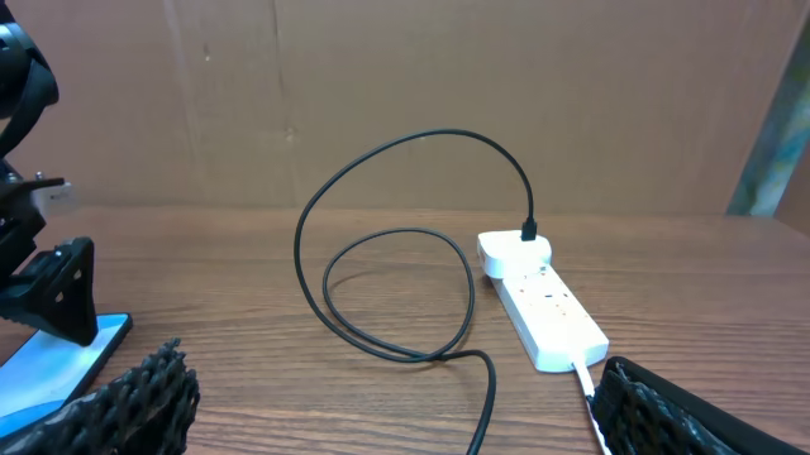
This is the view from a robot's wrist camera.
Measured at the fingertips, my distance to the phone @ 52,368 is 36.9 centimetres.
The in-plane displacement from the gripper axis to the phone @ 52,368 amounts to 27.9 centimetres to the left and 16.7 centimetres down.
